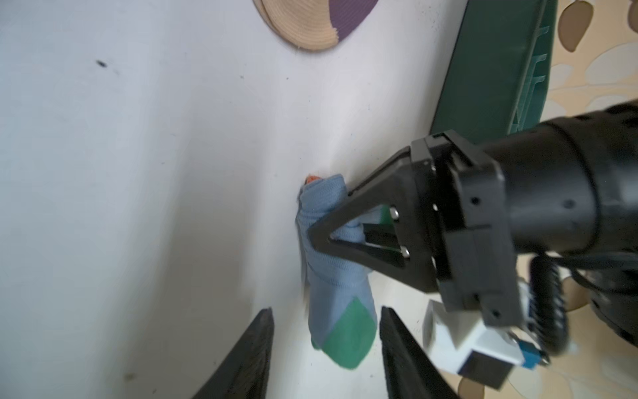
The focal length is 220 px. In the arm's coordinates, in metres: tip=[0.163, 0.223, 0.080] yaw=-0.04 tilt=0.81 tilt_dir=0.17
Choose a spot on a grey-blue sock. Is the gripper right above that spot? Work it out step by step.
Grey-blue sock: at (332, 276)
Spot straight below the gripper: (243, 253)
Gap right in the picture: about 0.043 m
Gap up in the picture: about -0.019 m
Picture right, in the arm's axes = (cos(yaw), sin(yaw)) = (cos(-0.04), sin(-0.04)) = (0.999, -0.040)
Picture up, in the arm's axes = (-sin(yaw), cos(yaw)) = (0.040, 0.999)
Move = gap right * picture right + gap up * picture up = 0.043 * (0.999, -0.040) + (-0.019) * (0.040, 0.999) = (0.042, -0.021) m
New position = tip + move = (0.163, 0.223) + (0.042, -0.021) = (0.205, 0.202) m
Length of the move = sqrt(0.042^2 + (-0.021)^2) = 0.047 m
Lined up (within 0.02 m)? 0.047 >= 0.02, so no
